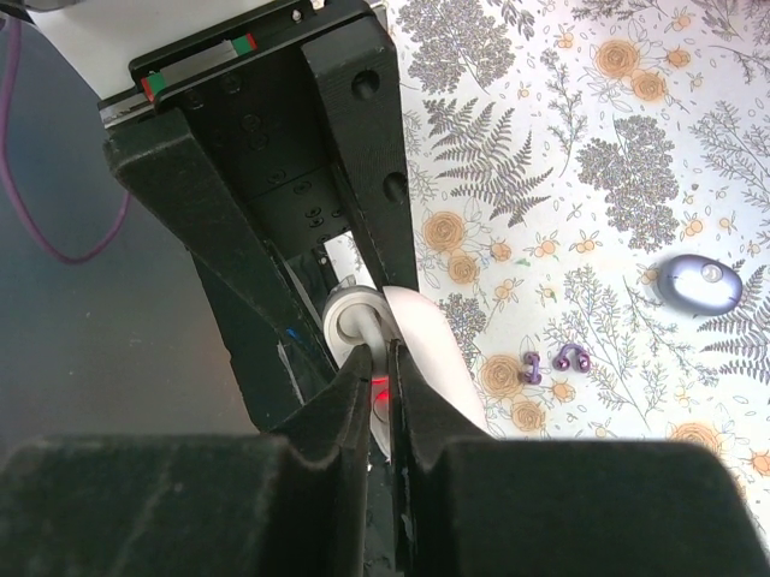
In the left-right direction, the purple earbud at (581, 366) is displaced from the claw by eighteen centimetres right.
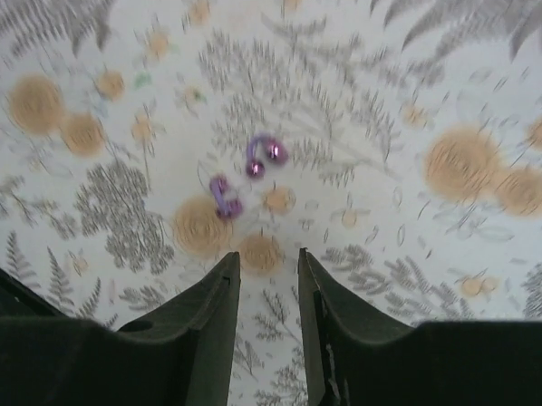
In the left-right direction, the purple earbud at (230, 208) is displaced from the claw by three centimetres left.
